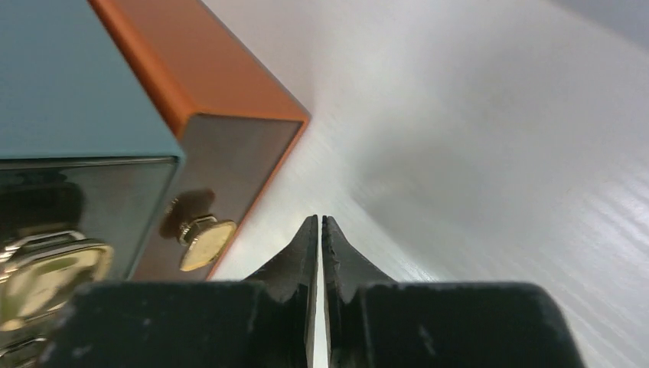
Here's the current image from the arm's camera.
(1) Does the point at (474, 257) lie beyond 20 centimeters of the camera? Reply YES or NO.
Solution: NO
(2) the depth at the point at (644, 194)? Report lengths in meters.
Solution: 0.107 meters
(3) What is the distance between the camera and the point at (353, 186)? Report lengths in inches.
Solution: 6.7 inches
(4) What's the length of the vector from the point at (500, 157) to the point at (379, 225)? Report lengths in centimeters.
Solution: 6.3 centimeters
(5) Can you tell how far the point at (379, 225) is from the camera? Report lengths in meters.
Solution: 0.165 meters
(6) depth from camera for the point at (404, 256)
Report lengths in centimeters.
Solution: 15.9 centimeters
